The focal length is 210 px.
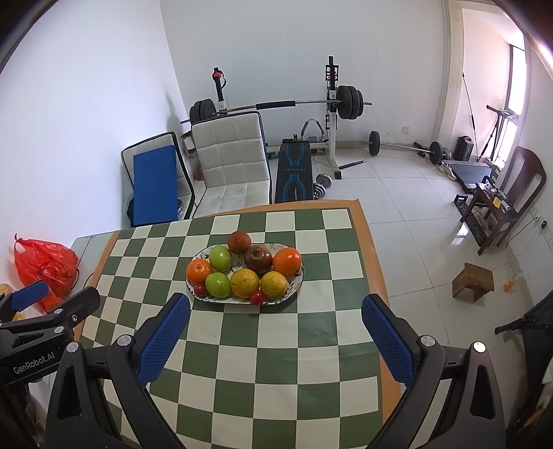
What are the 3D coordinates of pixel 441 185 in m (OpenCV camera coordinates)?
(1.712, -0.508, 1.664)

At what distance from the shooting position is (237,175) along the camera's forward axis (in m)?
1.18

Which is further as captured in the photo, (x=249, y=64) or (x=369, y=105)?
(x=369, y=105)

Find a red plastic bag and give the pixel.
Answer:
(45, 266)

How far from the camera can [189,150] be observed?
72.70 inches

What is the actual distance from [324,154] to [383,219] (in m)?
1.07

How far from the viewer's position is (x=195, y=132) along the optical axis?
99.4 cm

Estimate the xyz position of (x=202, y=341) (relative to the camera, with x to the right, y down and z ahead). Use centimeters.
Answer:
(-15.1, 22.3, 38.4)

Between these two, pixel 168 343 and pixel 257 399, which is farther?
pixel 257 399

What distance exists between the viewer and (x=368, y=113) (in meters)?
1.85

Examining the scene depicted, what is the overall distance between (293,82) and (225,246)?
187.2 cm

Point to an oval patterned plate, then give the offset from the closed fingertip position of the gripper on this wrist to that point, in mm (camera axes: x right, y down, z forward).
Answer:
(299, 276), offset (50, 51, 308)

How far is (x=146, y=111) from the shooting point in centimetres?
118.6

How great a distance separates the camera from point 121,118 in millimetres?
933

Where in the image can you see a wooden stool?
(472,282)

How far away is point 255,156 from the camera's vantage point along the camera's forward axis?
1095 mm

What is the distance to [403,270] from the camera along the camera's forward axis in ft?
3.81

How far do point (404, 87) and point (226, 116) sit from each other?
196.6cm

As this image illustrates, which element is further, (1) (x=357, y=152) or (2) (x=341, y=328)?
(1) (x=357, y=152)

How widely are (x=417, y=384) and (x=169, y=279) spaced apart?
0.55 meters
